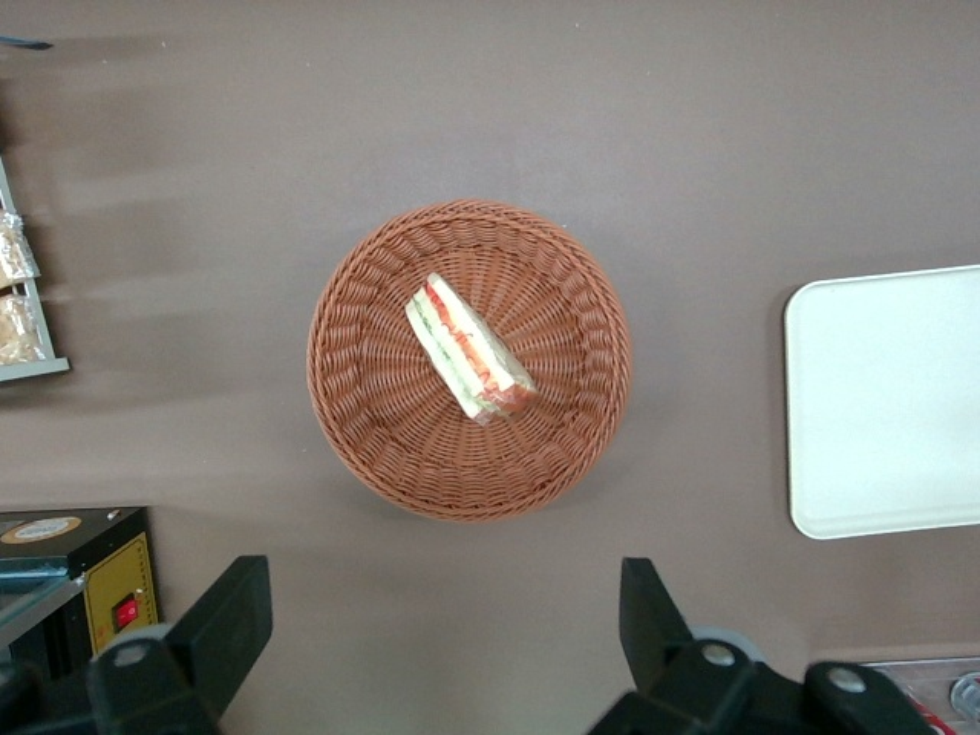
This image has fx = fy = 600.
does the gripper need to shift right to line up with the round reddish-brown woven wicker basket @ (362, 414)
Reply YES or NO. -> NO
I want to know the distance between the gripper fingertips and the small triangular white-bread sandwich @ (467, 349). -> ~0.328 metres
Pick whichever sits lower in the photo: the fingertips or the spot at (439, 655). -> the spot at (439, 655)
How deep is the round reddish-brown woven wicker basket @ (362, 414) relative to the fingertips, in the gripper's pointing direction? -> ~0.411 metres
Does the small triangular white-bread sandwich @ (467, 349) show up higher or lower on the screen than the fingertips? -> higher
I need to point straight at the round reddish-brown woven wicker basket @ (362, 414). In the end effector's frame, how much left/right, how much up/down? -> left by 0.114 metres, down by 0.054 metres
